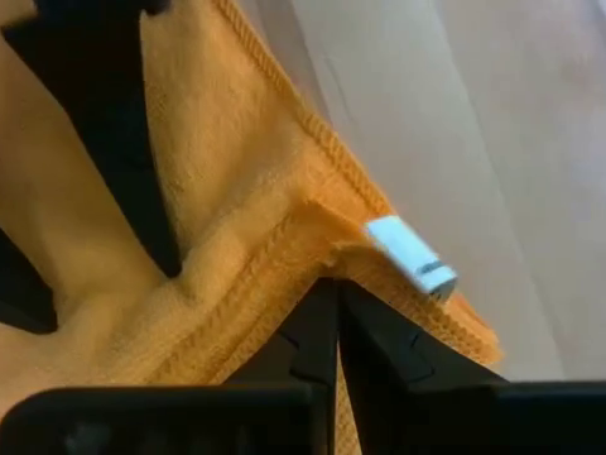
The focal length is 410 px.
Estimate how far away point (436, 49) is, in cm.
13.9
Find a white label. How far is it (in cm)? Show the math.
Position in the image: (412, 260)
Endpoints: (374, 220), (449, 293)
Apparent size = √((449 - 374)² + (293 - 220)²) = 105 px
Actual size ≈ 2.9 cm
Distance = focal length × actual size / apparent size = 410 × 2.9 / 105 = 11.3 cm
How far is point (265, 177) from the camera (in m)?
0.126
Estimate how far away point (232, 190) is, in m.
0.127
